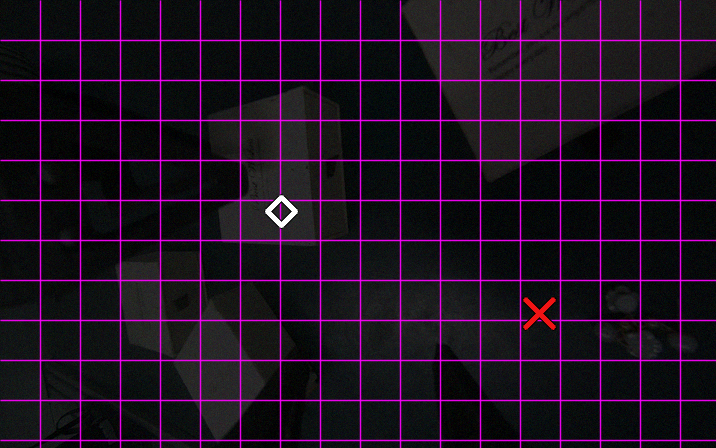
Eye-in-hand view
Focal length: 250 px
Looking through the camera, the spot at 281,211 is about 14.7 centimetres away.
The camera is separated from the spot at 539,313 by 12.7 centimetres.
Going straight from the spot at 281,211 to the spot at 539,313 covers 14.6 centimetres.
